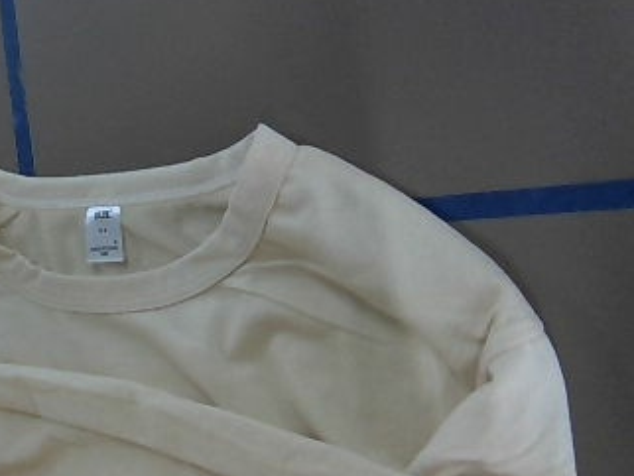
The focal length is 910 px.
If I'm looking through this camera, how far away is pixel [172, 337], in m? 0.403 metres
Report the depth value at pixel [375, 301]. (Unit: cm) 35.3 centimetres
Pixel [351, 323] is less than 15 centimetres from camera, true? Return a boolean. False
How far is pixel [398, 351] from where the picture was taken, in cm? 36.1 centimetres
